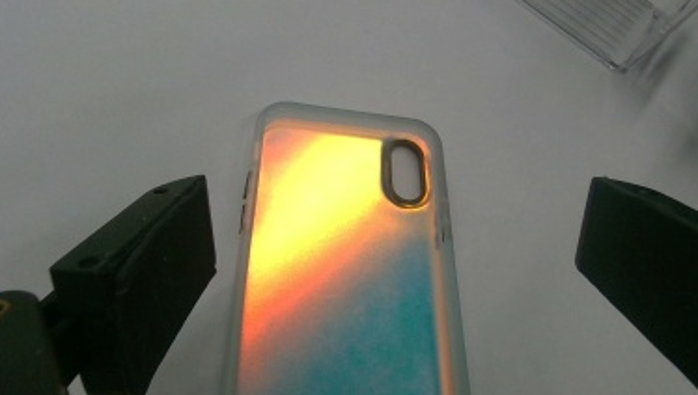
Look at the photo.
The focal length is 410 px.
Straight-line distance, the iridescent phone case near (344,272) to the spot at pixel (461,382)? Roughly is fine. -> In the real scene, the iridescent phone case near (344,272) and the spot at pixel (461,382) are separated by 53 millimetres, point to point.
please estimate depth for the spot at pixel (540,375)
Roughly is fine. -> The camera depth at the spot at pixel (540,375) is 142 millimetres.
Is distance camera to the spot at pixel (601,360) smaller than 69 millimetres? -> nope
